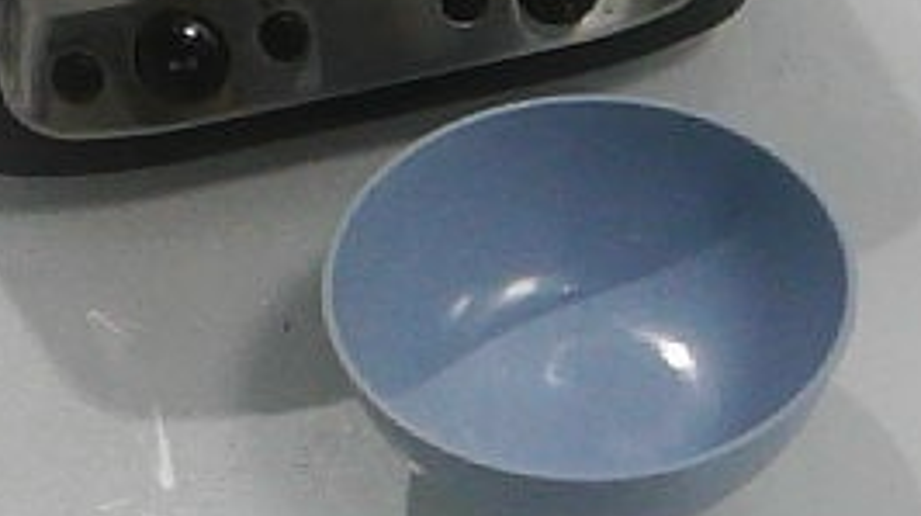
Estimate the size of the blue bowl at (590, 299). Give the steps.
Physical size ≈ 13.2 cm
Edge pixels: (327, 308), (850, 308)
Size in pixels = 850 - 327 = 523 px
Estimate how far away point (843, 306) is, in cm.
42.0
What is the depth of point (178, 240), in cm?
52.2
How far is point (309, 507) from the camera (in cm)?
45.6
